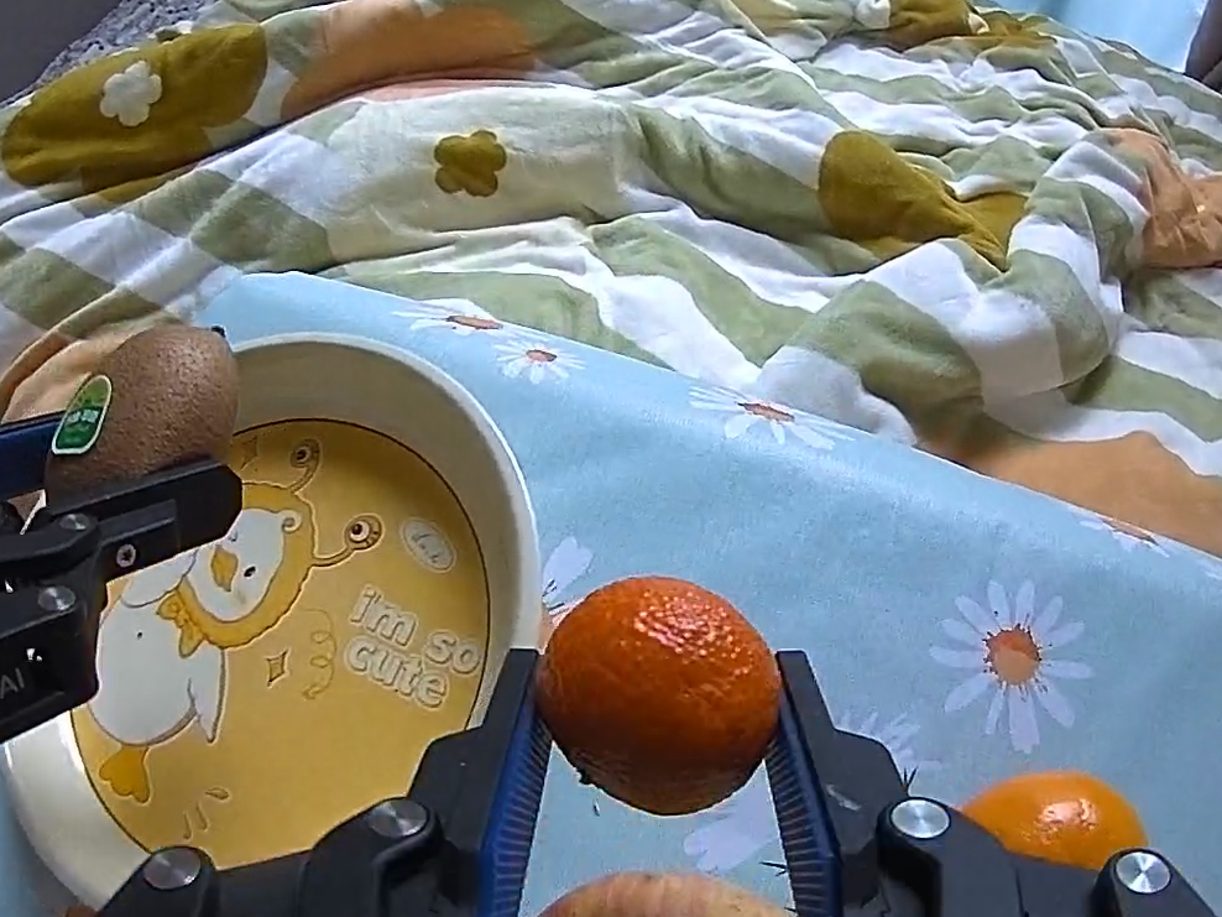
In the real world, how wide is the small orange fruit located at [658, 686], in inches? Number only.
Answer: 1.3
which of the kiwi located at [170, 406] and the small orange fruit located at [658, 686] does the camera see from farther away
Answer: kiwi
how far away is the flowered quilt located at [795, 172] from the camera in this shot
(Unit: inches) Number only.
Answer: 22.1
